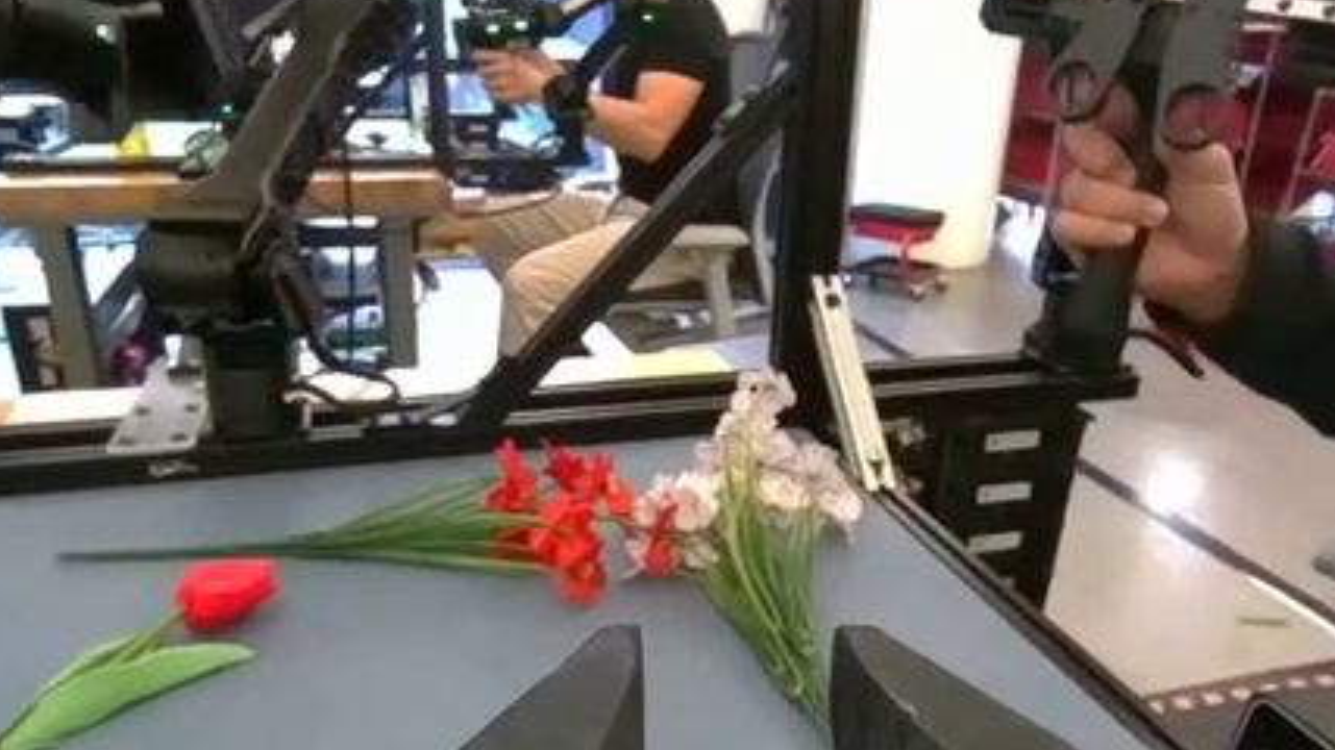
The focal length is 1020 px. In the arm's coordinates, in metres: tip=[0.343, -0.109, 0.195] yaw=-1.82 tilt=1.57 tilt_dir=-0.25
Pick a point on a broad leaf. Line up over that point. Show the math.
Broad leaf: pixel (82, 698)
Spot straight below the gripper: below the image
Offset right in the image ≈ -0.231 m
Offset up in the image ≈ 0.252 m
Image right, in the arm's axes = (cos(yaw), sin(yaw)) = (cos(-1.82), sin(-1.82)) = (-0.247, -0.969)
Image up, in the arm's axes = (-sin(yaw), cos(yaw)) = (0.969, -0.247)
Move = offset right * image right + offset up * image up = -0.231 * (-0.247, -0.969) + 0.252 * (0.969, -0.247) = (0.301, 0.162) m
New position = tip + move = (0.343, -0.109) + (0.301, 0.162) = (0.644, 0.053) m
Length of the move = sqrt(0.301^2 + 0.162^2) = 0.342 m
Already lined up (within 0.02 m)? 0.342 >= 0.02, so no
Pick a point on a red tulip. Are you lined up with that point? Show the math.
Red tulip: pixel (220, 585)
Spot straight below the gripper: below the image
Offset right in the image ≈ -0.201 m
Offset up in the image ≈ 0.318 m
Image right, in the arm's axes = (cos(yaw), sin(yaw)) = (cos(-1.82), sin(-1.82)) = (-0.247, -0.969)
Image up, in the arm's axes = (-sin(yaw), cos(yaw)) = (0.969, -0.247)
Move = offset right * image right + offset up * image up = -0.201 * (-0.247, -0.969) + 0.318 * (0.969, -0.247) = (0.358, 0.116) m
New position = tip + move = (0.343, -0.109) + (0.358, 0.116) = (0.701, 0.007) m
Length of the move = sqrt(0.358^2 + 0.116^2) = 0.376 m
Lined up (within 0.02 m)? 0.376 >= 0.02, so no
